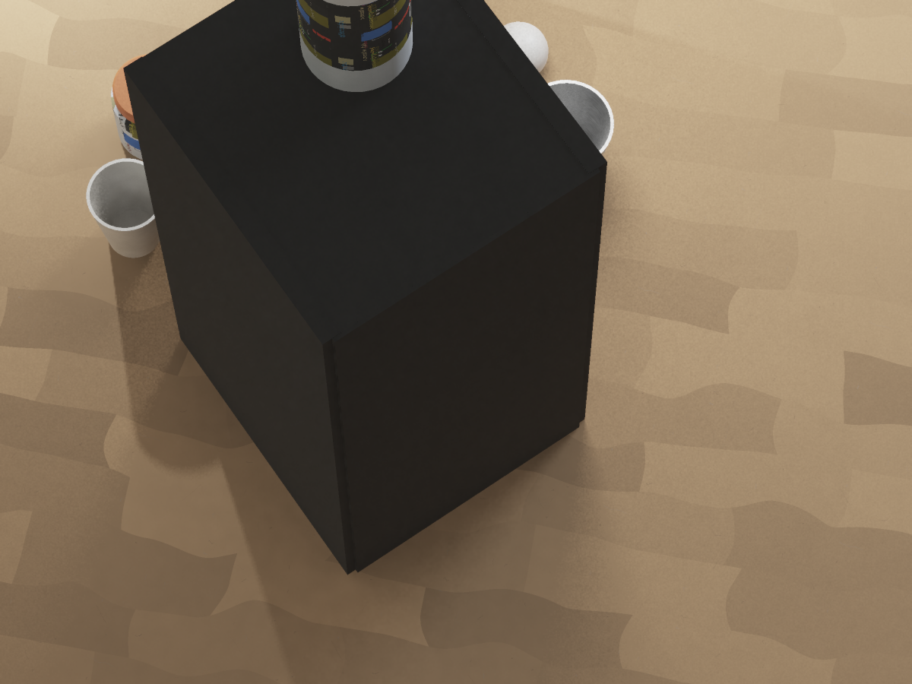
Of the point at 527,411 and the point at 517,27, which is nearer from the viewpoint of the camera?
the point at 527,411

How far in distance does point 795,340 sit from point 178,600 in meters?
0.623

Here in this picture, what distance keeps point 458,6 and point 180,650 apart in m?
0.748

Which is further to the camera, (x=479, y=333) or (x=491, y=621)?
(x=491, y=621)

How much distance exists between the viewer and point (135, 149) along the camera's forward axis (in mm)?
3507

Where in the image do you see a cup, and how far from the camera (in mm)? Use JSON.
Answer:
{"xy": [124, 207], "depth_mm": 3502}

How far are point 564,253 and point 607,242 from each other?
20.62 inches

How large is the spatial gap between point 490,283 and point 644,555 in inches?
21.39

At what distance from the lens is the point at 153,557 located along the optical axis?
11.140 feet

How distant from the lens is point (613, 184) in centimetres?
352.2

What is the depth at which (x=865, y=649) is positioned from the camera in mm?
3363

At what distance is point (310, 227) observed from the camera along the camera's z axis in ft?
9.356

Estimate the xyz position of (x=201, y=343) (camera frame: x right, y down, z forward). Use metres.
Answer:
(-0.231, 0.001, 3.366)

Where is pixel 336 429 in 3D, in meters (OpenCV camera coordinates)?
(-0.097, 0.071, 3.011)

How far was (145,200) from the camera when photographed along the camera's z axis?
11.443 ft

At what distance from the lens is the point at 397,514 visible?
331.1 cm

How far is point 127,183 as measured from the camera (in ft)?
11.370

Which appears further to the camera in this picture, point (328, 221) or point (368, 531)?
point (368, 531)
